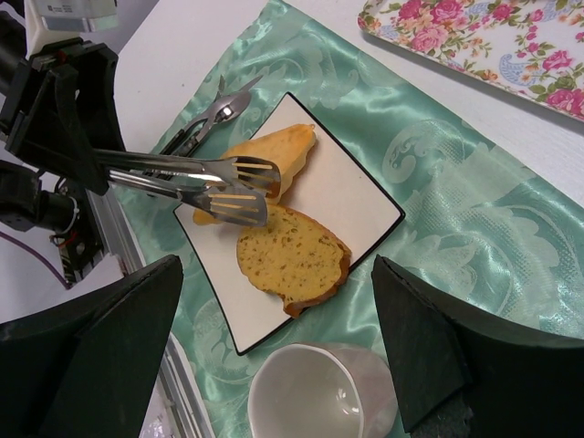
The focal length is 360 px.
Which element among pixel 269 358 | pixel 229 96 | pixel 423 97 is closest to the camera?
pixel 269 358

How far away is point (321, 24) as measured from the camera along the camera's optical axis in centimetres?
45.4

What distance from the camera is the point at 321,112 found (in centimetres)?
40.9

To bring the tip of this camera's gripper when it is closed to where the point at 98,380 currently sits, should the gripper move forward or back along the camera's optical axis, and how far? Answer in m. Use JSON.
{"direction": "back", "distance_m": 0.066}

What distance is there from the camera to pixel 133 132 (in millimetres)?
615

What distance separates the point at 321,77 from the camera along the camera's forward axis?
42.4cm

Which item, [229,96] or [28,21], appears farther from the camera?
[229,96]

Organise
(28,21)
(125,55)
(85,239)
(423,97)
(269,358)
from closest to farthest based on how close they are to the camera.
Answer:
(269,358) → (28,21) → (423,97) → (85,239) → (125,55)

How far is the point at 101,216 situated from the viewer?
586mm

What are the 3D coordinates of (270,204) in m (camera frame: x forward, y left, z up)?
(0.366, 0.022, 0.020)

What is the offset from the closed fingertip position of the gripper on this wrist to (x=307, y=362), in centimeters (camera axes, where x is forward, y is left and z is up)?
(10.5, -1.7, -8.2)

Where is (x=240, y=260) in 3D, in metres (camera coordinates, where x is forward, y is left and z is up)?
(0.363, 0.053, -0.037)

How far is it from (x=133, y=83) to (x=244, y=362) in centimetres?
55.5

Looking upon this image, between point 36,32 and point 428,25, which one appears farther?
point 428,25

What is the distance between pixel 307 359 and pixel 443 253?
0.147m

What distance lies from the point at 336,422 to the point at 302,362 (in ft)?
0.220

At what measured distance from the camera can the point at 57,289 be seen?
60.2 cm

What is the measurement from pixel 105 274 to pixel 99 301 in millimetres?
509

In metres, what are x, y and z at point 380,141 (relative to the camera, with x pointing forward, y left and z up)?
(0.361, -0.090, 0.083)

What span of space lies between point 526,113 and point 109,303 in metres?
0.349

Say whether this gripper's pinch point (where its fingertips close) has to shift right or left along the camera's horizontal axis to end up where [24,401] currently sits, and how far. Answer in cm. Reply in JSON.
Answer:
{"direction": "left", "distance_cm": 4.1}

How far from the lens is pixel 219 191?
1.064 feet

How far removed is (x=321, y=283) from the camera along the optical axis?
319mm

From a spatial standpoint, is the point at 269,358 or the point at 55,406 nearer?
the point at 55,406

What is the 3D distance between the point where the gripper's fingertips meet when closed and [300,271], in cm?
18.7

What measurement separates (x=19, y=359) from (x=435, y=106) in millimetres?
358

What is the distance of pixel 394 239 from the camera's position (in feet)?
1.077
